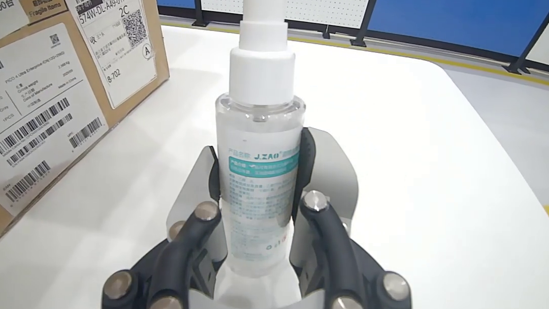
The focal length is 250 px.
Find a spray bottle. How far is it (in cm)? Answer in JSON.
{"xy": [260, 115], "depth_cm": 9.1}
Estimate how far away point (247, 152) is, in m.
0.096
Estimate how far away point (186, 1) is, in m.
2.264
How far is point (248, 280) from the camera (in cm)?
14.7
